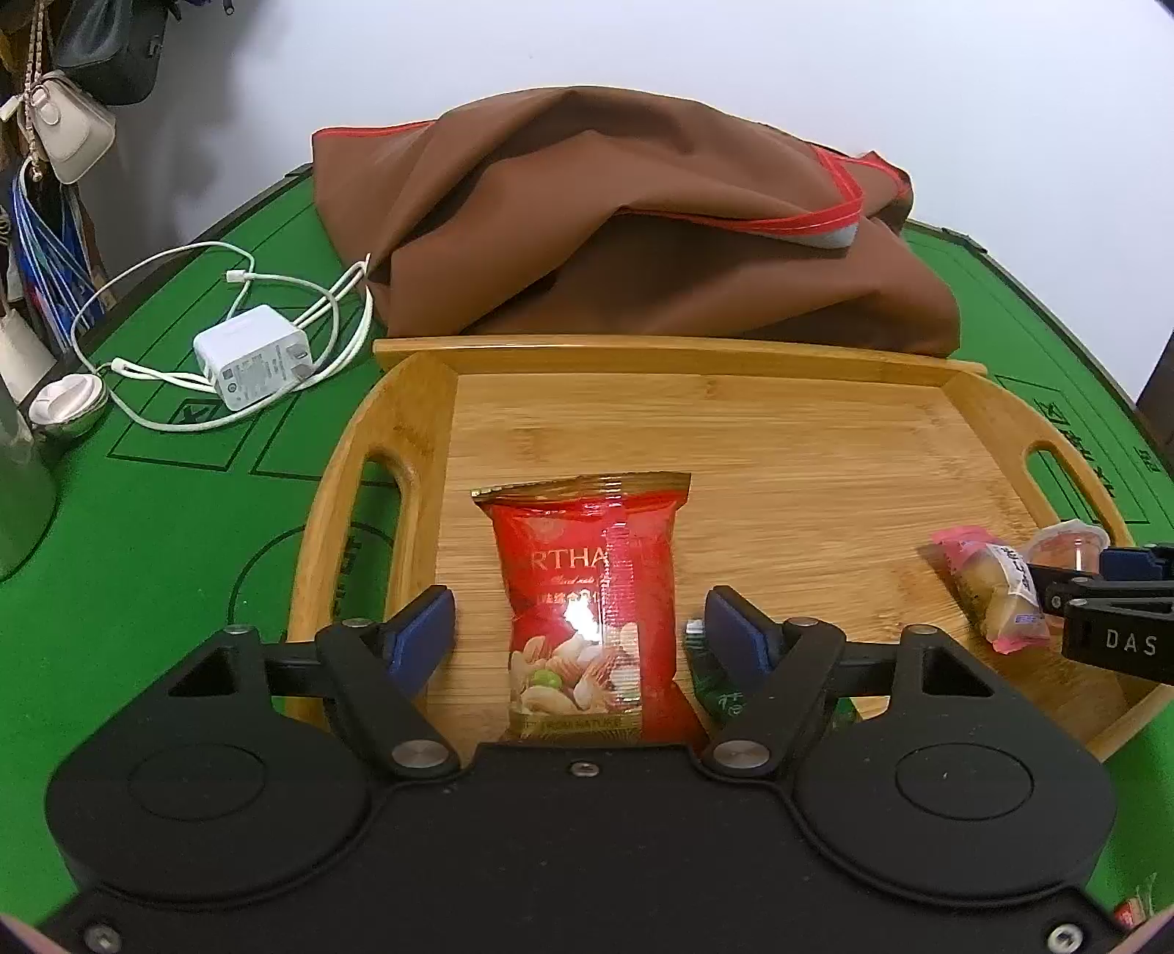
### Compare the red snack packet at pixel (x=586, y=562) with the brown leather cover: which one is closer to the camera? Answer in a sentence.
The red snack packet is the nearer one.

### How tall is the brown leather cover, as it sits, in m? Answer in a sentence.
Its top is 0.130 metres up.

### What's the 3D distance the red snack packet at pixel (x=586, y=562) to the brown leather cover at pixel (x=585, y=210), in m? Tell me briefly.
Around 0.152 metres.

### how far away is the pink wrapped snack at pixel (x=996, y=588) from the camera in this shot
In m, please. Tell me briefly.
Maybe 0.163 metres.

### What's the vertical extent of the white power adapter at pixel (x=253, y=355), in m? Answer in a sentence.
Its top is 0.031 metres up.

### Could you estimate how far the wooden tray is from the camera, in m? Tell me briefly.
0.230 metres from the camera.

